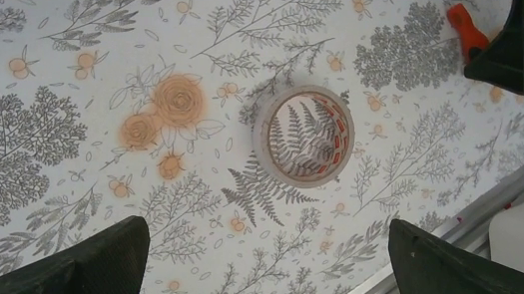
is the orange screwdriver more right than the gripper fingers
Write 1 for yes and 0 for no.
1
What distance along the pointing axis separates the jaws from the orange screwdriver (centimetres)?
29.3
